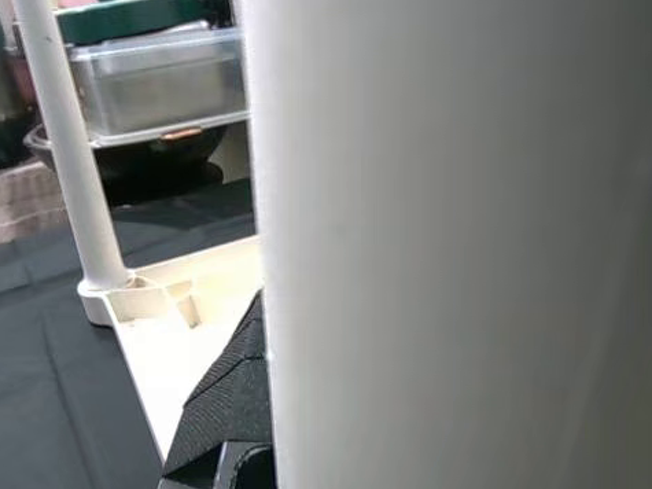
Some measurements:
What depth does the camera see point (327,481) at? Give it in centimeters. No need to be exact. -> Roughly 6 centimeters.
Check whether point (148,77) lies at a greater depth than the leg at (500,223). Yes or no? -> Yes.
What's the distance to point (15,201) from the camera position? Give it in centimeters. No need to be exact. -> 101 centimeters.
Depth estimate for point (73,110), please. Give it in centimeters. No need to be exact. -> Approximately 45 centimeters.
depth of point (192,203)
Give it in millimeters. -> Estimated at 751 millimeters.
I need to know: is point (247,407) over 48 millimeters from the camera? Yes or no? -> Yes.
